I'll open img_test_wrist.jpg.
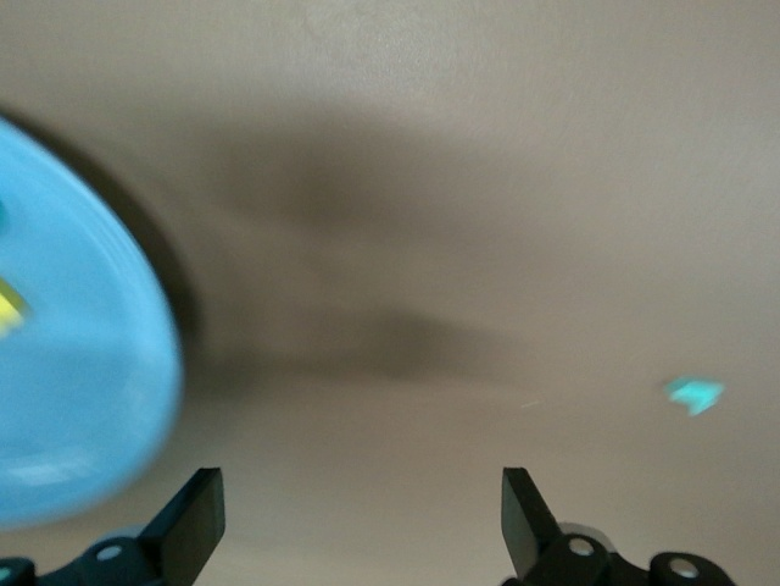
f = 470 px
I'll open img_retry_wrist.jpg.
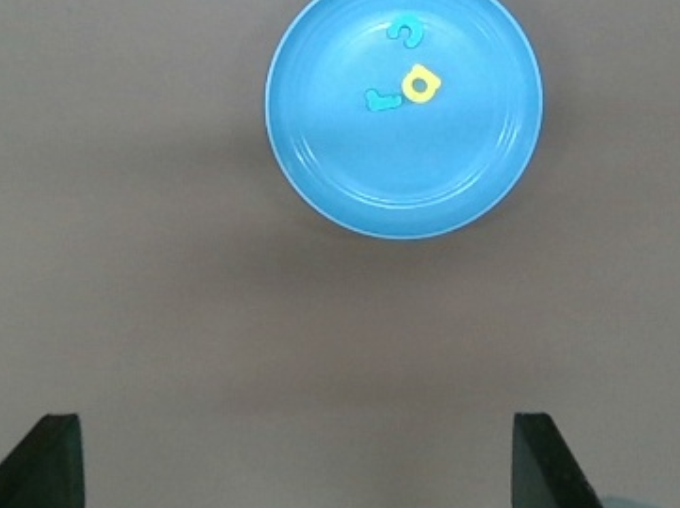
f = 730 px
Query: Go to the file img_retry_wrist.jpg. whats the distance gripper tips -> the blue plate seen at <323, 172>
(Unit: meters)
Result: 0.384 metres
